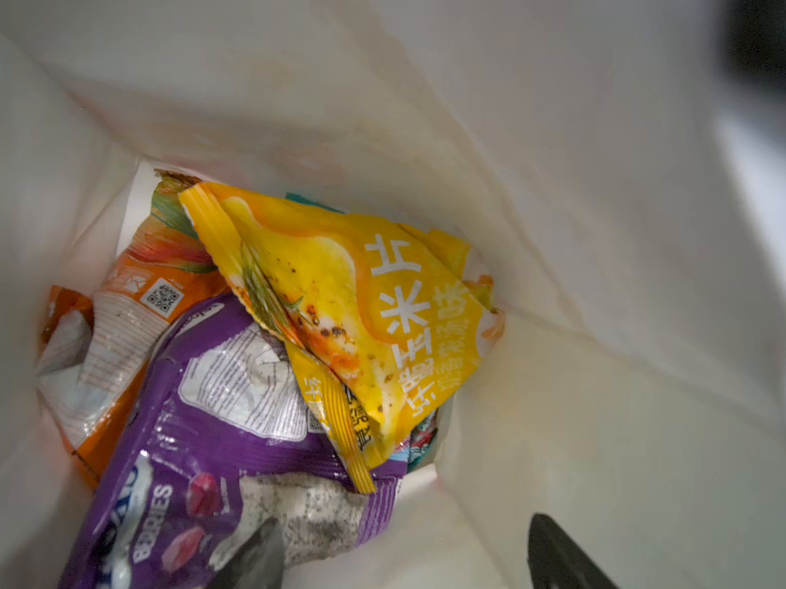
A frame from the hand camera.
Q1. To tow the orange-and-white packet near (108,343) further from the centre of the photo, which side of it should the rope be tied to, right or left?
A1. Left

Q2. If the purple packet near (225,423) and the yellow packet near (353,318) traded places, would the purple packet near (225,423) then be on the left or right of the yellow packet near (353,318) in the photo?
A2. Right

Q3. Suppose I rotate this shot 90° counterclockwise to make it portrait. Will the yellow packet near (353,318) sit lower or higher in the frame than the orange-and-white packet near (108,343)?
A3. Higher

